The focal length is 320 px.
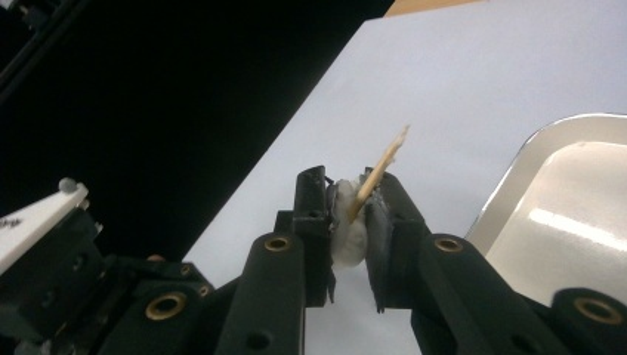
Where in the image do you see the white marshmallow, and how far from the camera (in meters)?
(348, 228), 0.092 meters

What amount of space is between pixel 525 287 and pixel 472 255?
13.9 cm

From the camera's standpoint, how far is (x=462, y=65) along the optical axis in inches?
11.75

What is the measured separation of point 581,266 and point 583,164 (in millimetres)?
62

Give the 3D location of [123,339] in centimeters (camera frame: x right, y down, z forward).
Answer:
(-2.9, 2.5, 4.9)

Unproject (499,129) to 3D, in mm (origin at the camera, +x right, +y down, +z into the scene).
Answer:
(138, -35, 237)

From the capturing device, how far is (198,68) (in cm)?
70.5

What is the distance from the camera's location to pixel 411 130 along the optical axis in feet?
0.973

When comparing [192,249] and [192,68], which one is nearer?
[192,249]

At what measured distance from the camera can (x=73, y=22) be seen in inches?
23.93

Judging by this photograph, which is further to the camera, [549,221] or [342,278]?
[342,278]

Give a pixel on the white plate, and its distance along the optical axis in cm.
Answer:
(578, 216), 17.4 cm

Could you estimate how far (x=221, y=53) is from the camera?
713 mm

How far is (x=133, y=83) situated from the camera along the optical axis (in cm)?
66.9

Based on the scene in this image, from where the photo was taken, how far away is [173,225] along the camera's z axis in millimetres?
794

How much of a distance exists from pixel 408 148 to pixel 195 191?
2.045ft

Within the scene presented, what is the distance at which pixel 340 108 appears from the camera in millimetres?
396

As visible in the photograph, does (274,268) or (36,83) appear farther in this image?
(36,83)
